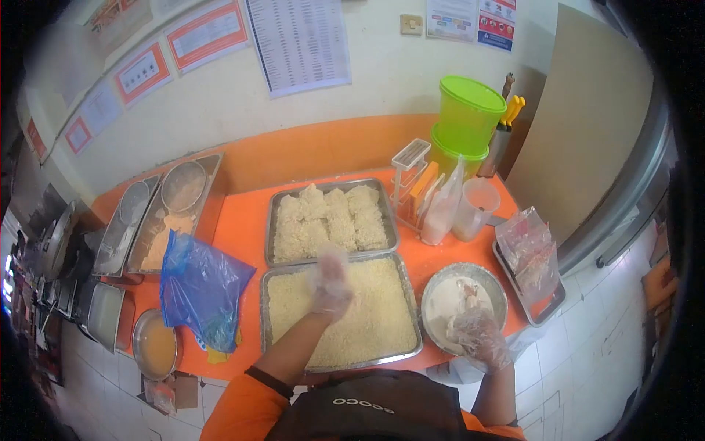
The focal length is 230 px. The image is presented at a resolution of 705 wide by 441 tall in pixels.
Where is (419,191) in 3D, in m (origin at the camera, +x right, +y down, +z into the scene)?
(0.194, -0.066, 0.514)

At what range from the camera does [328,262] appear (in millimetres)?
474

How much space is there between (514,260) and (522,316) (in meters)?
0.301

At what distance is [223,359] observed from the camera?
1.528 ft

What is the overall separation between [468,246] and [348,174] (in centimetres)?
48.4

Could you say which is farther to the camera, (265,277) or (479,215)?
(265,277)

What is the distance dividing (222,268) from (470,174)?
814 millimetres

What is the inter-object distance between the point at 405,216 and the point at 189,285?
0.661 metres

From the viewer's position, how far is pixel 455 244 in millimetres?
613

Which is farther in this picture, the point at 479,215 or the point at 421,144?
the point at 421,144

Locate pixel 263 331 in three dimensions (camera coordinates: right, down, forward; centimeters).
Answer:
(-18.2, 27.4, 48.1)

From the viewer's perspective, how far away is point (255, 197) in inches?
31.94

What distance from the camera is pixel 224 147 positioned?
2.671 ft

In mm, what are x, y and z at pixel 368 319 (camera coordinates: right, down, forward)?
(71, 235, 492)

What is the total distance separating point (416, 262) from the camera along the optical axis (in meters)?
0.609

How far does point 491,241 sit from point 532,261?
17.4 cm

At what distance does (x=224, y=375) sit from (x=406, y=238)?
2.198 feet

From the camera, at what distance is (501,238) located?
48.5 centimetres

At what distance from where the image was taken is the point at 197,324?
0.449 meters

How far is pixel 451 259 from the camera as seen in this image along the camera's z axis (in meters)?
0.588
